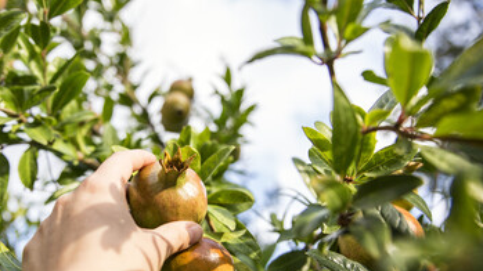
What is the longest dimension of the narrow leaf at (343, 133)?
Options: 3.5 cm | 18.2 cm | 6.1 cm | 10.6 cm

6.1 cm

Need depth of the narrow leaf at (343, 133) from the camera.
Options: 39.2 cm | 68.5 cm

39.2 cm

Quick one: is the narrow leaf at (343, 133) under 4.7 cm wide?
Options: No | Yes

Yes

